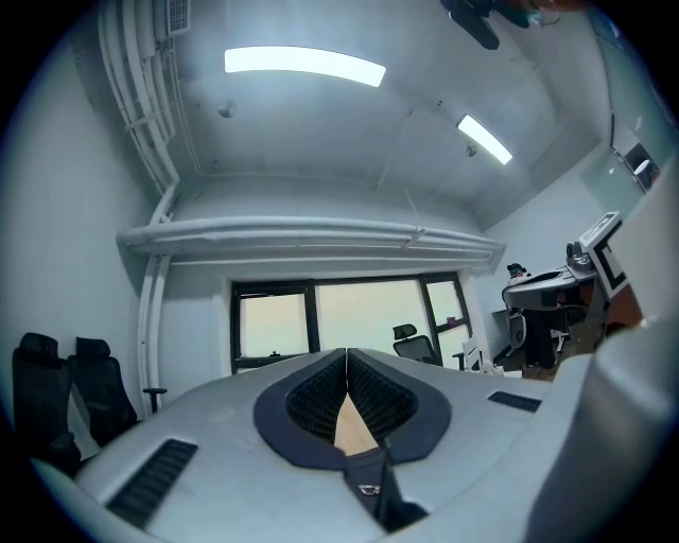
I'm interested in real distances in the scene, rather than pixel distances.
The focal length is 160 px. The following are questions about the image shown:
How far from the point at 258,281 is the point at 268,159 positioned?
1.511 meters

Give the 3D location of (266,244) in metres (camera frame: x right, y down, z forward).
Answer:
(-0.670, -0.242, 1.338)

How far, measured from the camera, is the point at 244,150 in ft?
4.769

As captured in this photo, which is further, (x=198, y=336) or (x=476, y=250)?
(x=476, y=250)

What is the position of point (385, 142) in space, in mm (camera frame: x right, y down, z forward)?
(544, -1614, 1644)

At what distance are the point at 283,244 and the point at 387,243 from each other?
41.68 inches

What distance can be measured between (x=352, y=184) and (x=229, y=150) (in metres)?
1.647

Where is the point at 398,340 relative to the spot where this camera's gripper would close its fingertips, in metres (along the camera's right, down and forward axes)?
(0.655, 0.767, 1.630)

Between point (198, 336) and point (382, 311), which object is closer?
point (198, 336)

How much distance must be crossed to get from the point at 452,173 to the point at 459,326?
2475mm

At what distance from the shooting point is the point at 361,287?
201.8 centimetres

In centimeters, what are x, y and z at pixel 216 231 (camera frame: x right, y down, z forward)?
(-95.9, -30.6, 102.7)

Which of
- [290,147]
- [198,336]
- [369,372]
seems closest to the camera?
[369,372]

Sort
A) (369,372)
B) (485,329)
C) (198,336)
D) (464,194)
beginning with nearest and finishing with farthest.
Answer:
(369,372), (198,336), (485,329), (464,194)

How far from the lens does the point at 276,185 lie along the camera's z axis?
1.733m

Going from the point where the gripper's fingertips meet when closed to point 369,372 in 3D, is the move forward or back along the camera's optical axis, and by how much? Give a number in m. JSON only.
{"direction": "back", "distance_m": 0.030}

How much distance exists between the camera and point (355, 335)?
1765 mm

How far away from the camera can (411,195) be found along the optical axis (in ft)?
7.629

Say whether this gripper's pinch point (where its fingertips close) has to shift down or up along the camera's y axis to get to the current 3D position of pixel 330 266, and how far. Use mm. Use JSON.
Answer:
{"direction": "up", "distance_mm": 104}

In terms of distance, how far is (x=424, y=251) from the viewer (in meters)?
2.096

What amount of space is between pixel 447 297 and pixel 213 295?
3079 mm

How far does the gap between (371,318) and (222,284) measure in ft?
5.494

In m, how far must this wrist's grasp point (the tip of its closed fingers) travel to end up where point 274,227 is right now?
1.225

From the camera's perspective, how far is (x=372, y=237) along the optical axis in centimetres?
151.0

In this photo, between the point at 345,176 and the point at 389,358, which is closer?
the point at 389,358

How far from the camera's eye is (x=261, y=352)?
147.3cm

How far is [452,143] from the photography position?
1587mm
